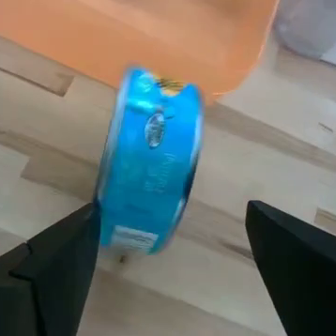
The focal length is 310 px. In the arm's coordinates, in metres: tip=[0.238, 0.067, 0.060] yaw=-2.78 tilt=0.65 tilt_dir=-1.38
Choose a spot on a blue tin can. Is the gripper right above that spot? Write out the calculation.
Blue tin can: at (151, 159)
Spot straight below the gripper: (180, 218)
Offset right in the image ≈ -0.013 m
Offset up in the image ≈ 0.018 m
Image right, in the arm's axes = (cos(yaw), sin(yaw)) = (cos(-2.78), sin(-2.78)) = (-0.935, -0.354)
Image up, in the arm's axes = (-sin(yaw), cos(yaw)) = (0.354, -0.935)
Move = offset right × image right + offset up × image up = -0.013 × (-0.935, -0.354) + 0.018 × (0.354, -0.935) = (0.019, -0.012) m
Target = tip + move = (0.238, 0.067) + (0.019, -0.012) = (0.257, 0.055) m
Length of the move = √(0.019² + (-0.012)²) = 0.022 m
Lined up (within 0.02 m)? 0.022 ≥ 0.02, so no
